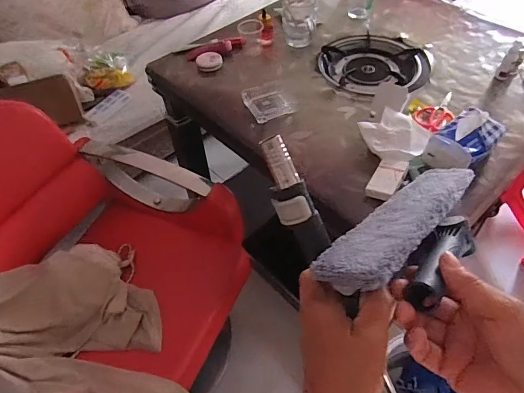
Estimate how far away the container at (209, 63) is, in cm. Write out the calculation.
Endpoints: (195, 62), (223, 62)
Physical size: about 7.8 cm
Size in the image = 223 - 195 = 28 px
Focal length: about 380 px
Depth = focal length * physical size / size in the image = 380 * 7.8 / 28 = 105.9 cm
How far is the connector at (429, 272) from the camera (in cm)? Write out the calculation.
Endpoints: (465, 218), (409, 303)
Physical size: about 8.0 cm
Size in the image = sqrt((465 - 409)^2 + (303 - 218)^2) = 102 px
Depth = focal length * physical size / size in the image = 380 * 8.0 / 102 = 29.8 cm
